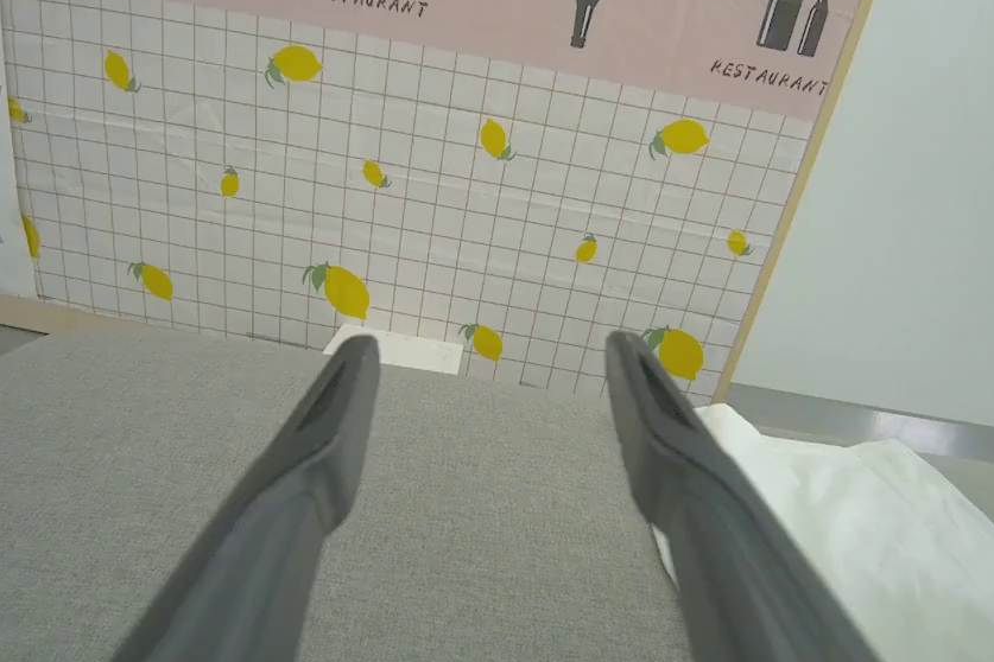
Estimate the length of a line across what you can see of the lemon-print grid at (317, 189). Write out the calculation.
Physical span ≈ 126.8 cm
Edges: (16, 139), (761, 263)
Span in the image = √((761 − 16)² + (263 − 139)²) = 755 px
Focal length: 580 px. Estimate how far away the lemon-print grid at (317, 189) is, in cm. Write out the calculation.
Distance = focal length × physical span ÷ span in the image = 580 × 126.8 ÷ 755 = 97.4 cm
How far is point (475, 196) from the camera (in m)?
0.939
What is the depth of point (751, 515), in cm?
7.1
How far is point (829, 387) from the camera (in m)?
1.189
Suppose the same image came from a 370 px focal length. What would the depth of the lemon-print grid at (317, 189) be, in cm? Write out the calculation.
Distance = focal length × physical span ÷ span in the image = 370 × 126.8 ÷ 755 = 62.1 cm
